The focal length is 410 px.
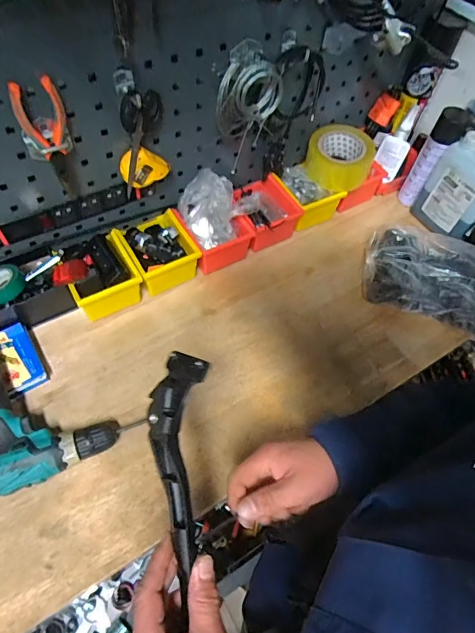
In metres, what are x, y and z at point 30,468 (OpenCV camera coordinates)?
(-0.255, 0.187, 0.505)

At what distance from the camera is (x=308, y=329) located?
2.272 ft

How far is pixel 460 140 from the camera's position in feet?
2.321

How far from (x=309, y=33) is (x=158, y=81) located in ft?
0.847

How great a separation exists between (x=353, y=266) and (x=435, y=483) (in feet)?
1.724

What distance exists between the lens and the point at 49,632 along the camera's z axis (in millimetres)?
579

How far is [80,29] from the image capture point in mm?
464

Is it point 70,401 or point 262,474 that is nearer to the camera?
point 262,474

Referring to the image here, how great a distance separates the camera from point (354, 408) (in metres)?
0.621

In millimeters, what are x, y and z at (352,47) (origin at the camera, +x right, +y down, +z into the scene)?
(192, -449, 685)

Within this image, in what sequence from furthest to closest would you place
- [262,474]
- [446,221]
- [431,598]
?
[446,221] > [262,474] > [431,598]

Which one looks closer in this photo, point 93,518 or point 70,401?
point 93,518

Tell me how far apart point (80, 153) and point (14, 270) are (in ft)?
0.658

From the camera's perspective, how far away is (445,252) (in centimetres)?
72.6

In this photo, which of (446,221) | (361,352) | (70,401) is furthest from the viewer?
(446,221)

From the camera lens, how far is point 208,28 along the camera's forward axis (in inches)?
21.14

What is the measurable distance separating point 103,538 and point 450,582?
43.1cm

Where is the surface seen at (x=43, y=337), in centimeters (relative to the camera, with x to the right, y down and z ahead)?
(-30.5, 3.3, 64.5)

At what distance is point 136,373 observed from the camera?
629 mm

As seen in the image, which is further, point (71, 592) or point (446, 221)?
point (446, 221)

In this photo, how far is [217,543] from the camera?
2.097ft

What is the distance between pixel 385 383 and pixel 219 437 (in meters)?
0.274

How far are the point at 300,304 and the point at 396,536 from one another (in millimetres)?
482
